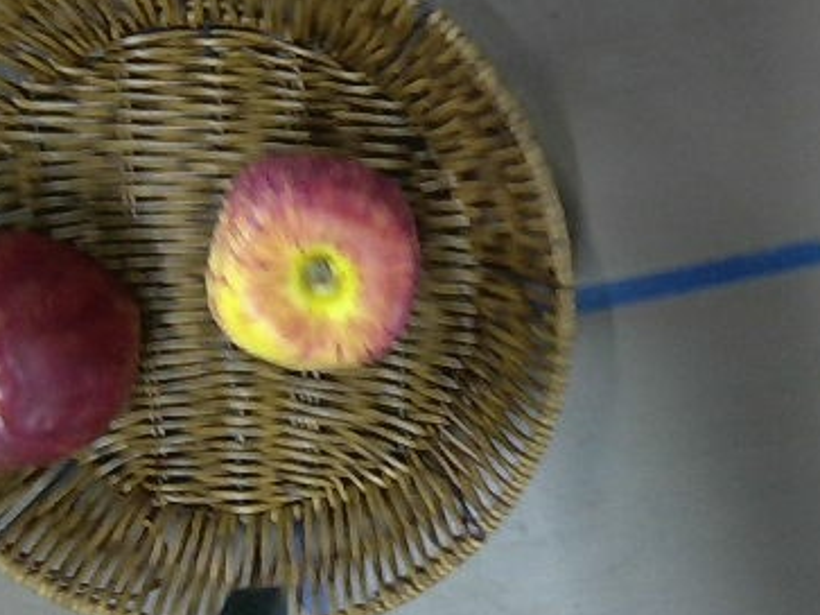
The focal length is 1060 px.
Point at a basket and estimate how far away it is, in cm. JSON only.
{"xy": [77, 91], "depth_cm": 37.4}
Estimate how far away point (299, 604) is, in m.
0.40
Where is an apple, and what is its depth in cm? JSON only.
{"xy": [315, 258], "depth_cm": 32.7}
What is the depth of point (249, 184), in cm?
33.0
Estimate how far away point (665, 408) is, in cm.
41.1
